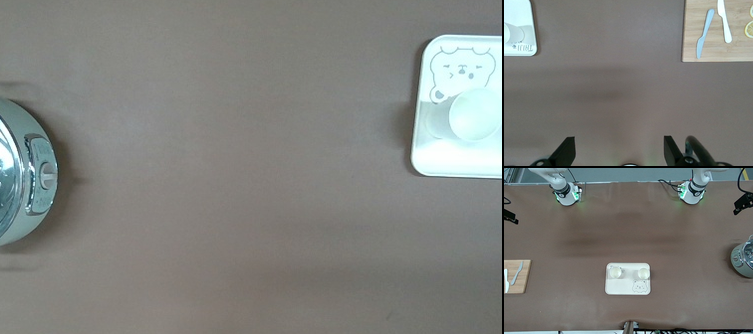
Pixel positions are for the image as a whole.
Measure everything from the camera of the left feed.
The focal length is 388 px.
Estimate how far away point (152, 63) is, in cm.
63.0
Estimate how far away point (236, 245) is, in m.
0.671
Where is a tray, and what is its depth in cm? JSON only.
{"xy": [465, 159], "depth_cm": 62.7}
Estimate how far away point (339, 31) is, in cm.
61.4
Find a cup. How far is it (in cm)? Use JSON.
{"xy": [475, 117], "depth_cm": 54.8}
